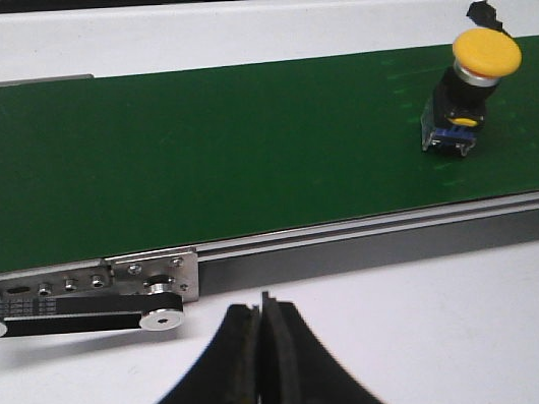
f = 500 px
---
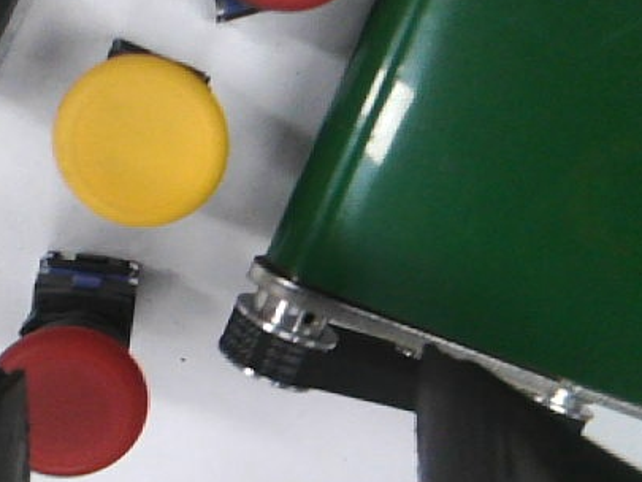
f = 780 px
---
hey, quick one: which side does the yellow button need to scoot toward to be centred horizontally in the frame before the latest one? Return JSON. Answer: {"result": "left"}
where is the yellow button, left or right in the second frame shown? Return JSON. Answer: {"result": "left"}
